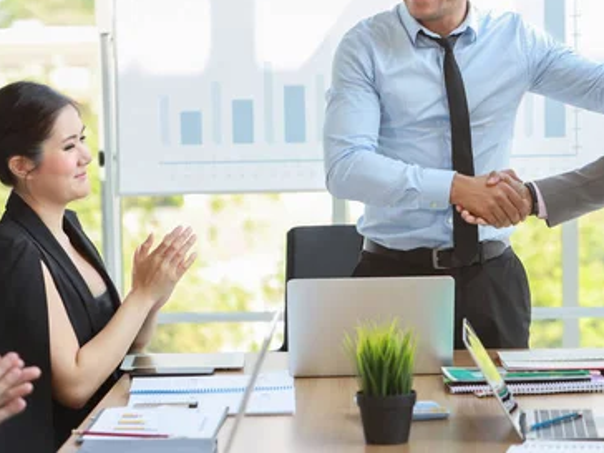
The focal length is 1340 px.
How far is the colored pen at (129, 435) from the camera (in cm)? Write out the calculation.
Edge pixels: (77, 437), (167, 434)
Real span across the line of sight ~ 17.6 cm
Span in the image = sqrt((167 - 77)**2 + (437 - 434)**2) = 90 px
Depth = focal length * real span / span in the image = 1340 * 17.6 / 90 = 262.0 cm
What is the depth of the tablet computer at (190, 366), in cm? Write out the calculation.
Edge pixels: (120, 365), (244, 363)
Real span across the line of sight ~ 30.3 cm
Span in the image = sqrt((244 - 120)**2 + (365 - 363)**2) = 124 px
Depth = focal length * real span / span in the image = 1340 * 30.3 / 124 = 327.4 cm
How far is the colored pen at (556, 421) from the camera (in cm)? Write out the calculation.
Edge pixels: (529, 428), (581, 413)
Real span across the line of sight ~ 10.7 cm
Span in the image = sqrt((581 - 529)**2 + (428 - 413)**2) = 54 px
Depth = focal length * real span / span in the image = 1340 * 10.7 / 54 = 265.5 cm
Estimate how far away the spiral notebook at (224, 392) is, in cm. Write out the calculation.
Edge pixels: (129, 396), (295, 392)
Real span across the line of sight ~ 37.2 cm
Span in the image = sqrt((295 - 129)**2 + (396 - 392)**2) = 166 px
Depth = focal length * real span / span in the image = 1340 * 37.2 / 166 = 300.3 cm
